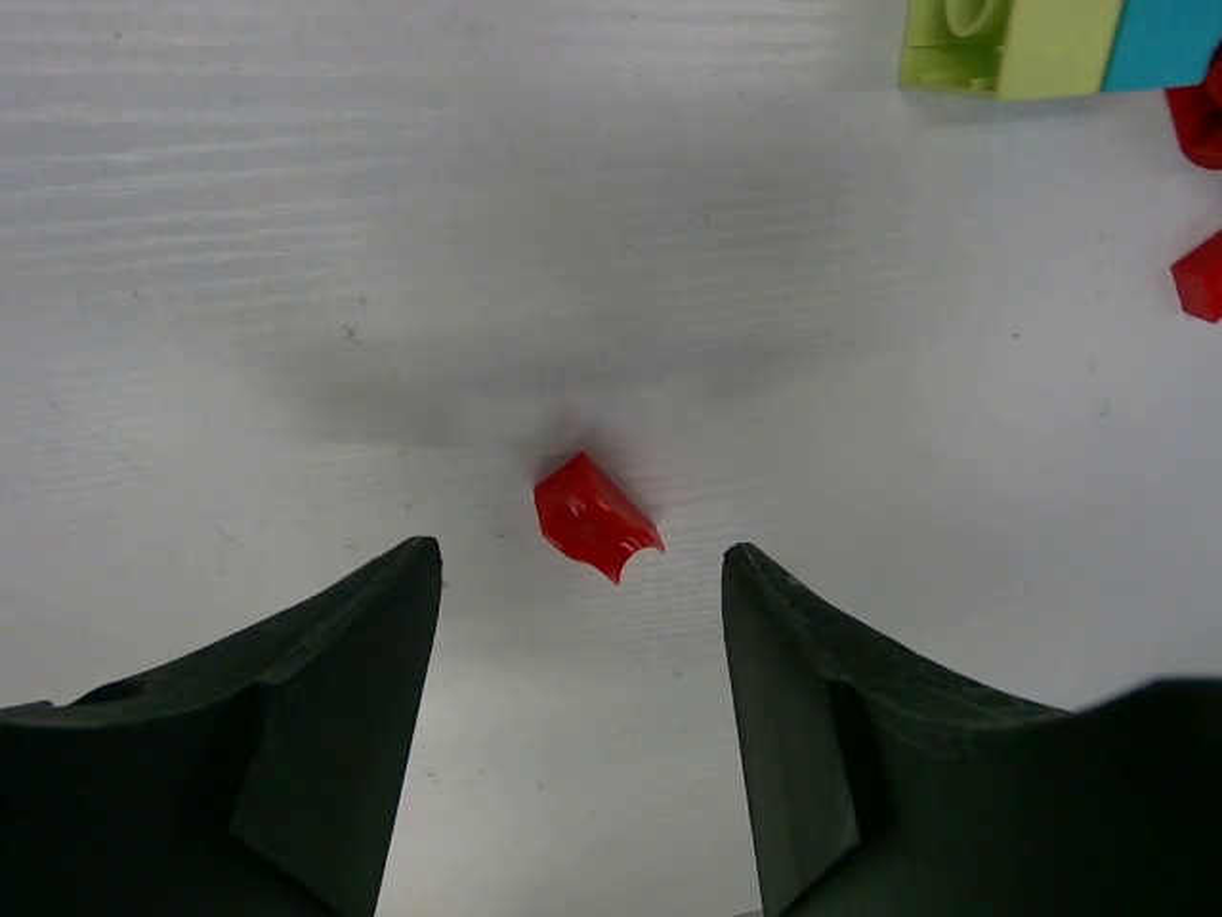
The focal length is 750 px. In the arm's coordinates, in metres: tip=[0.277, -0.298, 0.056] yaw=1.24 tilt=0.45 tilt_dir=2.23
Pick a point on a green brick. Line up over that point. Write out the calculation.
Green brick: at (999, 48)
Going straight down, the gripper lands at: (554, 497)
Gap right in the image ≈ 0.072 m
Gap up in the image ≈ 0.088 m
Image right, in the arm's axes = (cos(yaw), sin(yaw)) = (cos(1.24), sin(1.24)) = (0.325, 0.946)
Image up, in the arm's axes = (-sin(yaw), cos(yaw)) = (-0.946, 0.325)
Move = gap right · image right + gap up · image up = 0.072 · (0.325, 0.946) + 0.088 · (-0.946, 0.325) = (-0.060, 0.097) m
Target = tip + move = (0.277, -0.298) + (-0.060, 0.097) = (0.217, -0.201) m
Length of the move = √((-0.060)² + 0.097²) = 0.114 m
Already lined up (within 0.02 m)? 0.114 ≥ 0.02, so no
